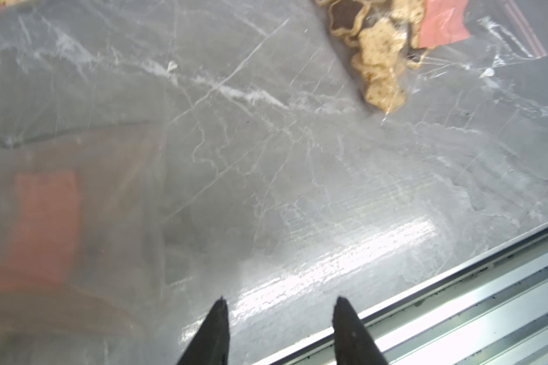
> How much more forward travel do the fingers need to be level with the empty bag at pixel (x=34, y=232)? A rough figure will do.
Around 8 cm to go.
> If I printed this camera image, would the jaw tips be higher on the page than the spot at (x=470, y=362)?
Yes.
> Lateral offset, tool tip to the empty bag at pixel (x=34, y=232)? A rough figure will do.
Roughly 15 cm to the left for the empty bag at pixel (x=34, y=232).
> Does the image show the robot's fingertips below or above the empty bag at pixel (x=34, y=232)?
In the image, the robot's fingertips are below the empty bag at pixel (x=34, y=232).
